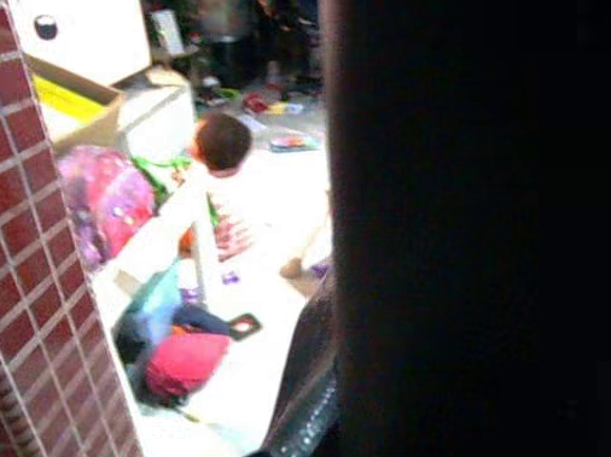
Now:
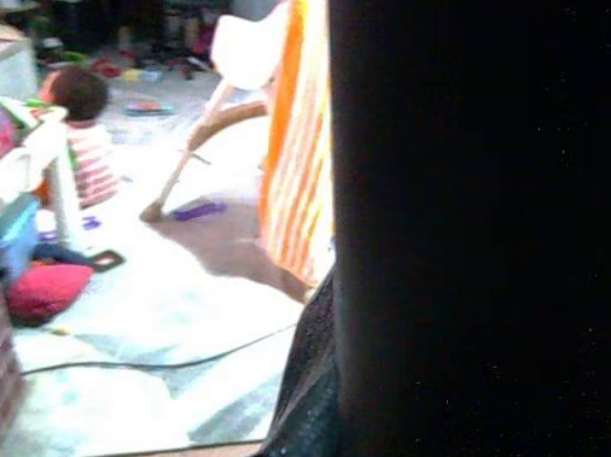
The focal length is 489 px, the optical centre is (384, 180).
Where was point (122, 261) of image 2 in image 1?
[259, 327]
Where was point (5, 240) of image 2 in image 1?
[145, 311]
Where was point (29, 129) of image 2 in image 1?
[168, 194]
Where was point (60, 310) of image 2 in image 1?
[195, 389]
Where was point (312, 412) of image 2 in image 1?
on the gripper
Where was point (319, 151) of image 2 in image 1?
hidden
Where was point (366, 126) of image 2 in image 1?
moved
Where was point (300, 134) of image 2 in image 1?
hidden
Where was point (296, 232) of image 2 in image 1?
hidden
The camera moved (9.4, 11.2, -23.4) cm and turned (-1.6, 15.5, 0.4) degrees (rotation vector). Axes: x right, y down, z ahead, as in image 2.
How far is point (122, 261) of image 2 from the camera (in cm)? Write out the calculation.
Same point in image 1: (259, 327)
Lens distortion: small
Without the rotation = (259, 327) rotated by (1.6, -15.5, -0.4) degrees = (107, 330)
Disparity in y = 330 − 261 = 69 px
Pixels from centre = 330 − 180 = 150 px
Depth = (focal length × move down − pixels from centre × move ahead) / disparity = (489 × 11.2 − 150 × (-23.4)) / 69 = (5476.8 − (-3510)) / 69 = 8986.8 / 69 = 130.2 cm
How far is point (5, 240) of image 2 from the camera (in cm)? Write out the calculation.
Same point in image 1: (145, 311)
Lens distortion: small
Without the rotation = (145, 311) rotated by (1.6, -15.5, -0.4) degrees = (-45, 323)
Disparity in y = 323 − 240 = 83 px
Pixels from centre = 323 − 180 = 143 px
Depth = (focal length × move down − pixels from centre × move ahead) / disparity = (489 × 11.2 − 143 × (-23.4)) / 83 = (5476.8 − (-3346.2)) / 83 = 8823 / 83 = 106.3 cm
